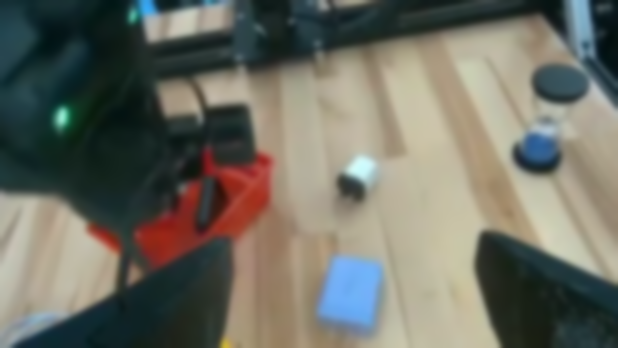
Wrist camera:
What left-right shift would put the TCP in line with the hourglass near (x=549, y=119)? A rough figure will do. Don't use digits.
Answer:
Right one hundred ninety-nine millimetres
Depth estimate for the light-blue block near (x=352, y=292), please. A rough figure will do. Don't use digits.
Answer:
Three hundred seventy-six millimetres
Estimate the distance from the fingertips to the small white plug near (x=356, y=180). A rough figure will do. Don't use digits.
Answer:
Three hundred forty-one millimetres
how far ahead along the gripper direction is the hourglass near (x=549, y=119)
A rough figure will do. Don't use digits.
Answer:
Three hundred sixteen millimetres
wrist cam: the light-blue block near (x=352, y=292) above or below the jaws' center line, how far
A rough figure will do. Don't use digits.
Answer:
Down one hundred sixty-three millimetres
